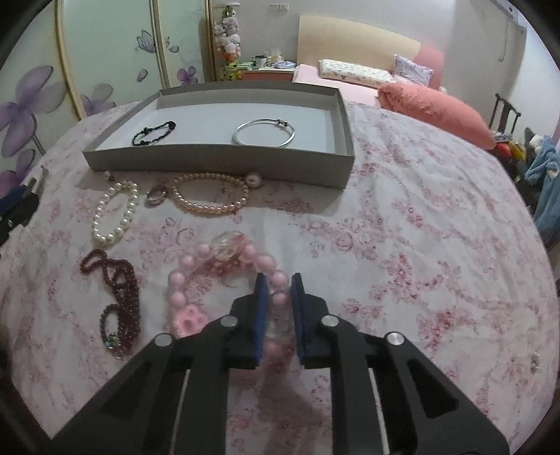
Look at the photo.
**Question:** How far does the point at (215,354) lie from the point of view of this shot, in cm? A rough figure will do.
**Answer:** 6 cm.

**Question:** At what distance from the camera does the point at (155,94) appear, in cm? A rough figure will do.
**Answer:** 29 cm.

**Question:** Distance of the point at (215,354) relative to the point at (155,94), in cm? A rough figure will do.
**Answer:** 42 cm.

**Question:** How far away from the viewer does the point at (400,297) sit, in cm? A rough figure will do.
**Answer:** 12 cm.

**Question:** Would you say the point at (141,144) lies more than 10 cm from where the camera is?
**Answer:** Yes.

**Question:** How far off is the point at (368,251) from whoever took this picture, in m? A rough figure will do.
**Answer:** 0.14 m.

